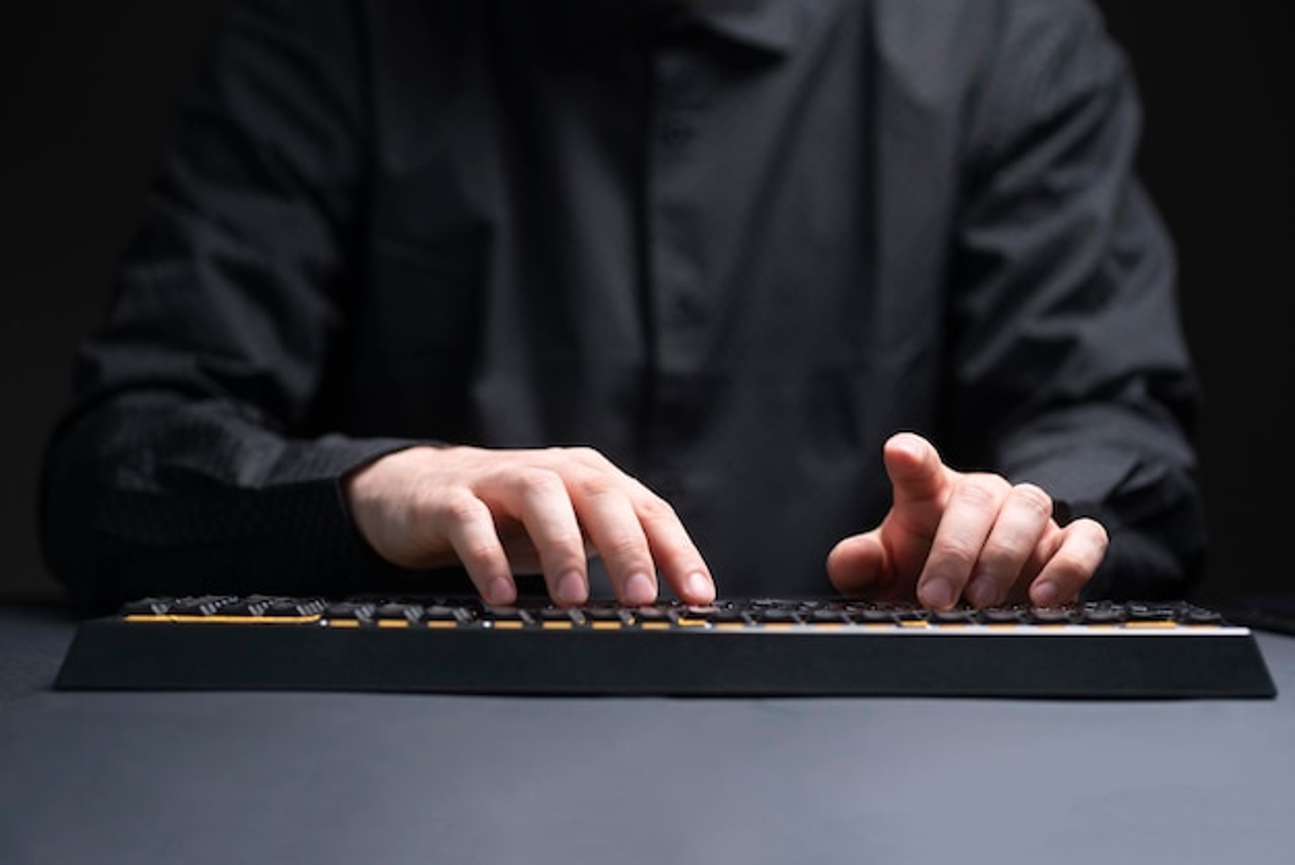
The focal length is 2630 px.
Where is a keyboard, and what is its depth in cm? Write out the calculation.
Position in the image: (669, 646)
Opposite edges: (73, 646), (1265, 663)
Size in pixels = sqrt((1265 - 73)^2 + (663 - 646)^2) = 1192 px
True size: about 43.5 cm
Depth = focal length * true size / size in pixels = 2630 * 43.5 / 1192 = 96.0 cm
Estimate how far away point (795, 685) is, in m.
0.952
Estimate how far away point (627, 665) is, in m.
0.955
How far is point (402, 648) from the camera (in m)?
0.960
